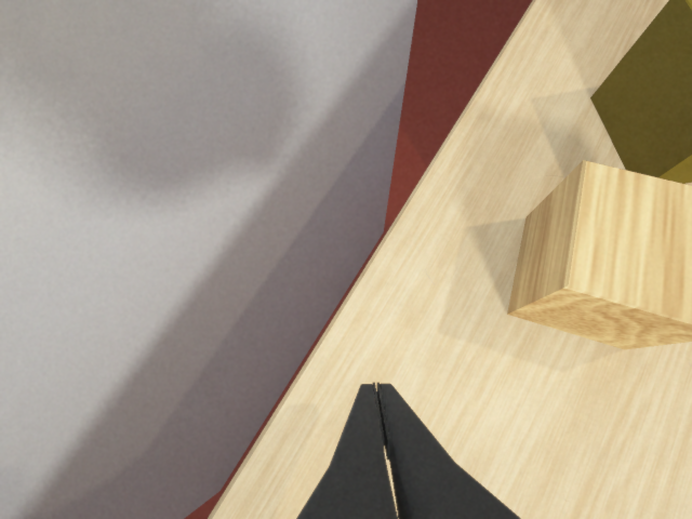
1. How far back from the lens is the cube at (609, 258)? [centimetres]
12.4 centimetres
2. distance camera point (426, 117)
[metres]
1.282 metres
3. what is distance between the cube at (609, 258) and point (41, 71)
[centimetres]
22.7 centimetres
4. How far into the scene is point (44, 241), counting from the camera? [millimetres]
186 millimetres
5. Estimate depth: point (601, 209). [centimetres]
12.9 centimetres
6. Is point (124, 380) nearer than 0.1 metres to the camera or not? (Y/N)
N
